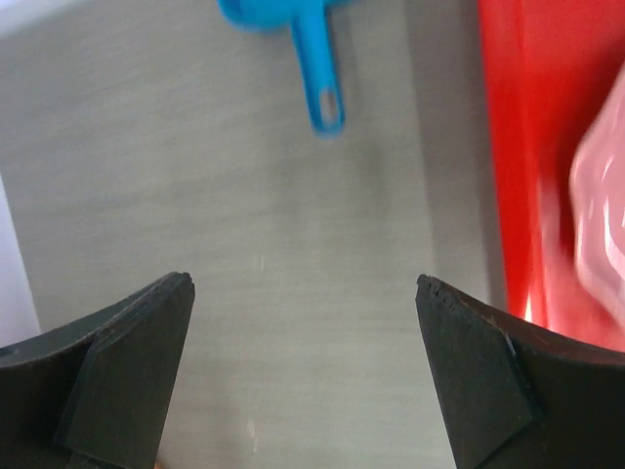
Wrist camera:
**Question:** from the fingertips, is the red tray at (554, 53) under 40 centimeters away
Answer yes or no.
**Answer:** Yes

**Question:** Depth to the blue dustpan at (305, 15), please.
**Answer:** In camera coordinates, the blue dustpan at (305, 15) has a depth of 22.8 centimeters.

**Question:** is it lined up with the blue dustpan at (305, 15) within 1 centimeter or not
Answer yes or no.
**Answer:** No

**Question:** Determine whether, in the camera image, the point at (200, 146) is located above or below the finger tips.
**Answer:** In the camera image, the point at (200, 146) is above the finger tips.

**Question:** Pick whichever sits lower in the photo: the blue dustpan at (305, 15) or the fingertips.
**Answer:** The fingertips are lower in the photo.

